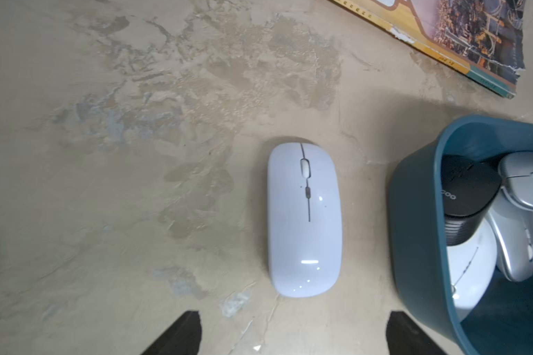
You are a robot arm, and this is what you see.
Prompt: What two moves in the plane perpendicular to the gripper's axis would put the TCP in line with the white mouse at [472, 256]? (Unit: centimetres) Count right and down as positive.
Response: +14.2, +4.1

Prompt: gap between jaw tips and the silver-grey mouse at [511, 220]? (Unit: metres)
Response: 0.230

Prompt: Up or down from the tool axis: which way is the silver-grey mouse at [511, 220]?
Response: down

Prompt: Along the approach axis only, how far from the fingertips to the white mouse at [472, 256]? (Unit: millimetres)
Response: 82

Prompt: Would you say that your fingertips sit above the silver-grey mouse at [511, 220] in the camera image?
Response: no

